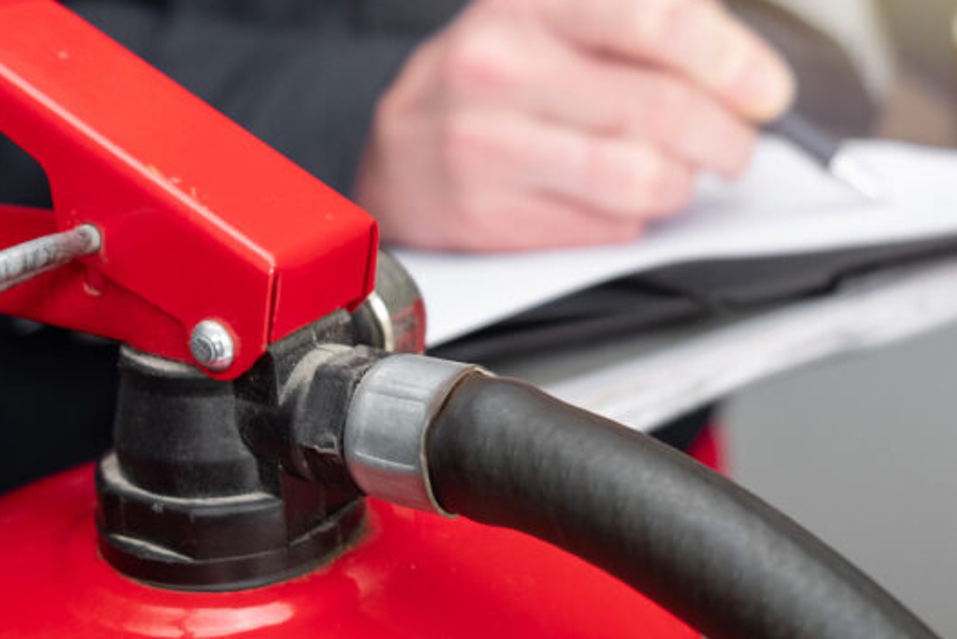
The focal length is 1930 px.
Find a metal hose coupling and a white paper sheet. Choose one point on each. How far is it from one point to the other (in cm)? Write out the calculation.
Metal hose coupling: pixel (398, 426), depth ~ 34.4 cm
White paper sheet: pixel (769, 219), depth ~ 54.2 cm
Gap across the image ~ 8.7 cm
Depth gap = 54.2 - 34.4 = 19.8 cm
Total distance = sqrt(gap across the image**2 + depth gap**2) = sqrt(8.7**2 + 19.8**2) = 21.6 cm
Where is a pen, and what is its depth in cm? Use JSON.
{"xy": [778, 125], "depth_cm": 54.6}
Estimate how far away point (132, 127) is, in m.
0.356
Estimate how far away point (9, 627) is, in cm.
35.4
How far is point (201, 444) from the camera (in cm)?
35.9
